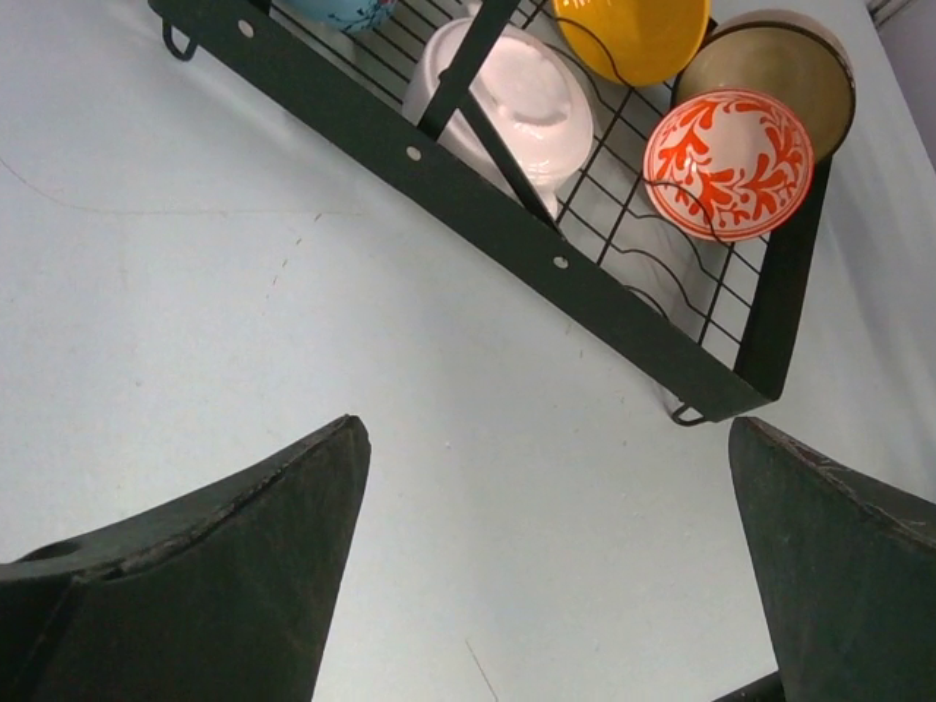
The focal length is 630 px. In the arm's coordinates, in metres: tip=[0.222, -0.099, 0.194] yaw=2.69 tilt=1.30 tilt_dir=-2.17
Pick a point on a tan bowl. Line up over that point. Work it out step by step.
Tan bowl: pixel (770, 51)
Going straight down, the gripper lands at: (359, 518)
Error right in the picture ≈ 0.215 m
Error up in the picture ≈ 0.310 m
Picture right, in the arm's axes = (cos(yaw), sin(yaw)) = (cos(2.69), sin(2.69)) = (-0.900, 0.436)
Picture up, in the arm's axes = (-sin(yaw), cos(yaw)) = (-0.436, -0.900)
Move = error right × picture right + error up × picture up = 0.215 × (-0.900, 0.436) + 0.310 × (-0.436, -0.900) = (-0.329, -0.185) m
Goal = tip + move = (0.222, -0.099) + (-0.329, -0.185) = (-0.107, -0.284) m
Distance to move = √((-0.329)² + (-0.185)²) = 0.377 m
Lined up to begin with (within 0.02 m)? 0.377 ≥ 0.02, so no
